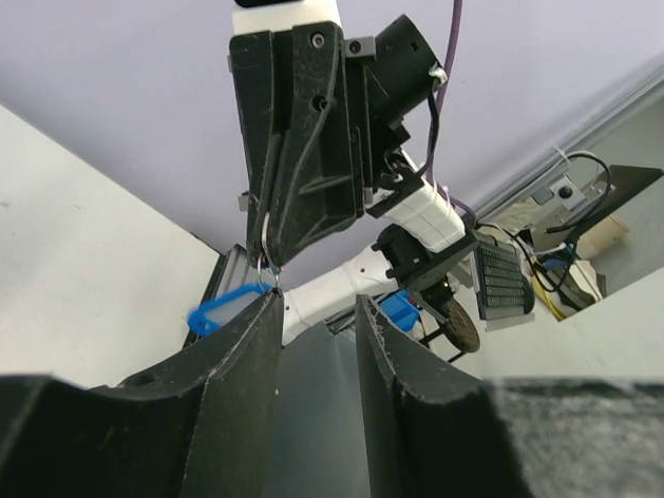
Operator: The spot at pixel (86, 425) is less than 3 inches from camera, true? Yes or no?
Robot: yes
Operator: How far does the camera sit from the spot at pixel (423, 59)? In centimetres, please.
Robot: 27.5
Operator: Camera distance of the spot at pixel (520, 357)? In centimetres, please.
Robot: 254.0
